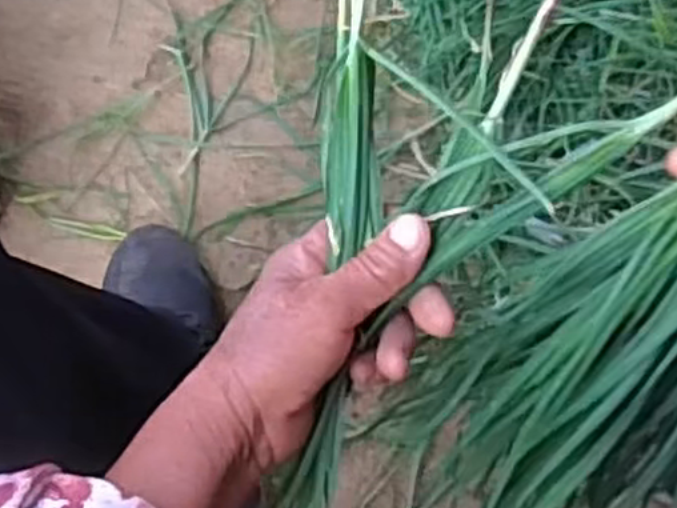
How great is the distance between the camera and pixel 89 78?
81.3cm

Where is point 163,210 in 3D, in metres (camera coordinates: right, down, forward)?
(-0.149, -0.037, 0.798)

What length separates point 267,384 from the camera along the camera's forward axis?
39.2 centimetres

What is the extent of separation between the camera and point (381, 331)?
0.430m

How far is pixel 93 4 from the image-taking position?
0.824m

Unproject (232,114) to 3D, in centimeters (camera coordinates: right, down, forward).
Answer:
(-9.3, -12.1, 82.2)

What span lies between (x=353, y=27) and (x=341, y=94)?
0.101ft

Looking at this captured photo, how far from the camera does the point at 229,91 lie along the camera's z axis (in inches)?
32.49

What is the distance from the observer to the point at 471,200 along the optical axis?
0.425 m

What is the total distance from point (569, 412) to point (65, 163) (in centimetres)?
50.5

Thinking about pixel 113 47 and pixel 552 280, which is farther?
pixel 113 47

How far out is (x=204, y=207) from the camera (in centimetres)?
79.8

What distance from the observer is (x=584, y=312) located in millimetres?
431

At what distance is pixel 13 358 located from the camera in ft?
1.274

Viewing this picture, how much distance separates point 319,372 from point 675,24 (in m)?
0.449

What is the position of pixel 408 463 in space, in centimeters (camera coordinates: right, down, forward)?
(5.1, 16.2, 76.7)

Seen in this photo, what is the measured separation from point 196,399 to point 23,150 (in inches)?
18.77

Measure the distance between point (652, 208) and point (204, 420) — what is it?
198 mm

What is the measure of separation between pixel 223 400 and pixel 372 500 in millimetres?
405
